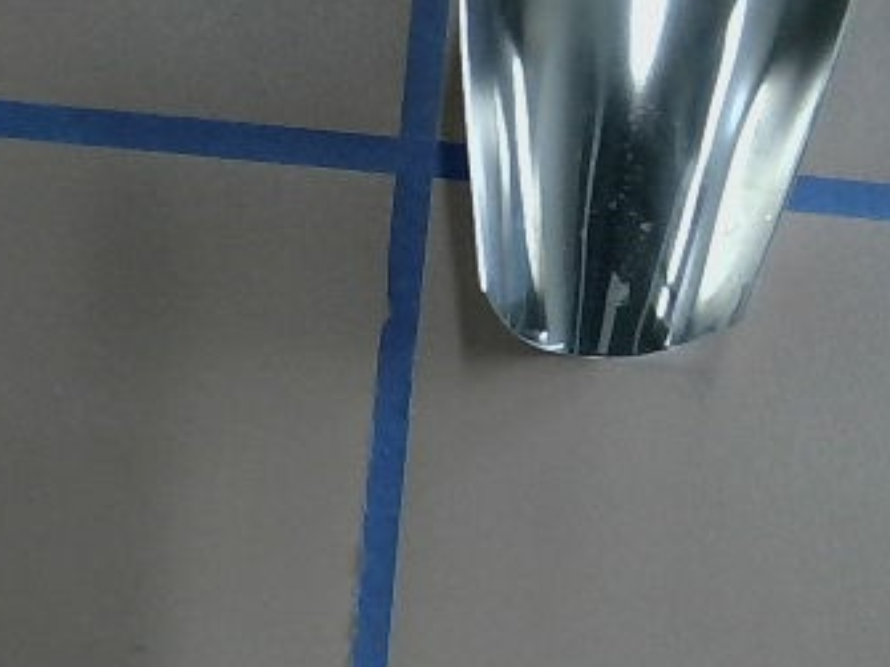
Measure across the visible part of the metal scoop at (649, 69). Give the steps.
True size ≈ 8.8 cm
Edges: (466, 69), (830, 69)
Size in the image = 830 - 466 = 364 px
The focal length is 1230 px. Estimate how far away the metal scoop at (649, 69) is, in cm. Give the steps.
Distance = focal length · true size / size in the image = 1230 · 8.8 / 364 = 29.7 cm
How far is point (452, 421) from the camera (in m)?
0.330
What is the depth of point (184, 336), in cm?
32.8
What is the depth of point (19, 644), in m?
0.327
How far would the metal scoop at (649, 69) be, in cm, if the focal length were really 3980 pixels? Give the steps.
Distance = focal length · true size / size in the image = 3980 · 8.8 / 364 = 96.2 cm
